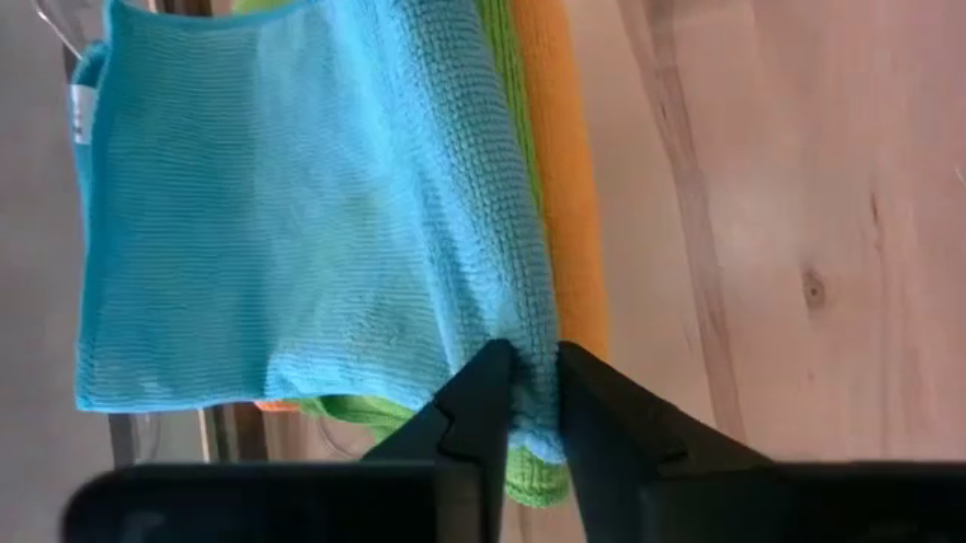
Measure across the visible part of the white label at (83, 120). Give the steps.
Actual size ≈ 2.1 cm
Edges: (83, 86), (83, 144)
Apparent size = 144 − 86 = 58 px
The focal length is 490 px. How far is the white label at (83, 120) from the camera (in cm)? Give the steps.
Depth = focal length × actual size ÷ apparent size = 490 × 2.1 ÷ 58 = 17.7 cm
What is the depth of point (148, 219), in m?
0.175
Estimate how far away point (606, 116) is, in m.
0.226
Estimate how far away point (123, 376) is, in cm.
16.4
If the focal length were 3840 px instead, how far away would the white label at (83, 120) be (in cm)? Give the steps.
Depth = focal length × actual size ÷ apparent size = 3840 × 2.1 ÷ 58 = 139.0 cm
